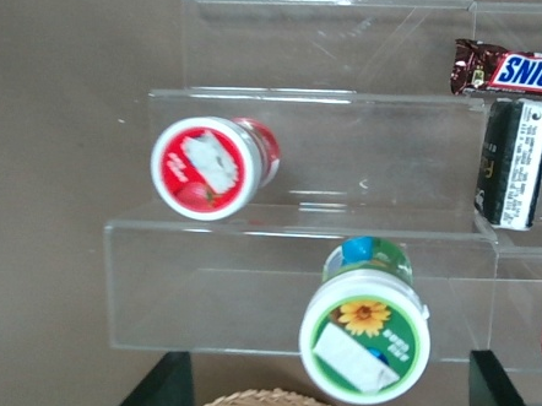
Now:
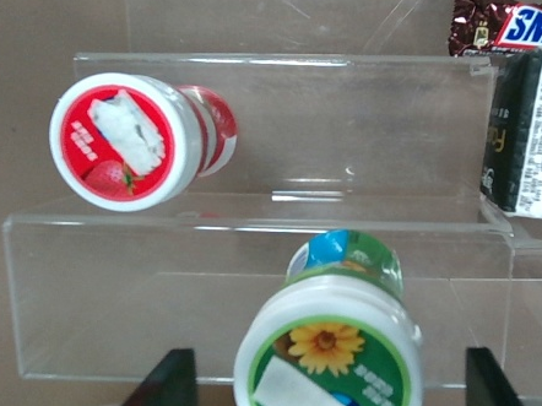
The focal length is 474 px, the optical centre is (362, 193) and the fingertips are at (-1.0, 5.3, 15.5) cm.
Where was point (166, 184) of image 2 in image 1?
[237, 200]
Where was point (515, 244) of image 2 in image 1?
[499, 250]
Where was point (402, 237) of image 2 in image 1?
[412, 243]
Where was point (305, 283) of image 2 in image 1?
[347, 275]
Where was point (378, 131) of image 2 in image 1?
[392, 157]
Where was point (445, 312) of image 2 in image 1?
[445, 302]
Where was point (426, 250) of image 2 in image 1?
[430, 254]
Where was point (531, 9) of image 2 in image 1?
[519, 57]
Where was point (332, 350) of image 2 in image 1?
[368, 319]
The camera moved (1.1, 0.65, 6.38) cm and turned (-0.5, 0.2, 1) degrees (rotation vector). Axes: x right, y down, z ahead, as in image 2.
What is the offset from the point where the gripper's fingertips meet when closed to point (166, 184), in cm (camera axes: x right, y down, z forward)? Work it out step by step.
Match in image 1: (237, 200)
Lens distortion: small
Without the rotation = (237, 200) rotated by (0.5, -0.2, -1) degrees = (235, 198)
Disparity in x = 235 - 166 = 69 px
Pixels from centre = 235 - 362 = -127 px
Depth = (focal length * move right - pixels from centre * move ahead) / disparity = (474 * 1.1 - (-127) * 6.38) / 69 = (521.4 - (-810.26)) / 69 = 1331.66 / 69 = 19.3 cm
Right of the camera = (x - centre x) * depth / focal length = (166 - 362) * 19.3 / 474 = -8.0 cm
Down from the camera = (y - centre y) * depth / focal length = (184 - 193) * 19.3 / 474 = -0.4 cm
Offset = (right, down, depth) - fingertips = (-8.0, -0.4, 19.3) - (-1.0, 5.3, 15.5) = (-7.0, -5.7, 3.8) cm
Between the fingers? no
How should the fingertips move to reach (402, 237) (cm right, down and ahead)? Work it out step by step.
Match in image 1: (412, 243)
Lens distortion: small
Without the rotation = (412, 243) rotated by (0.5, -0.2, -1) degrees = (411, 238)
Disparity in x = 411 - 402 = 9 px, too small to triangulate
Depth by eye ≈ 21.4 cm
Right of the camera = (x - centre x) * depth / focal length = (402 - 362) * 21.4 / 474 = 1.8 cm
Down from the camera = (y - centre y) * depth / focal length = (237 - 193) * 21.4 / 474 = 2.0 cm
Offset = (right, down, depth) - fingertips = (1.8, 2.0, 21.4) - (-1.0, 5.3, 15.5) = (2.8, -3.3, 5.9) cm
Between the fingers? no
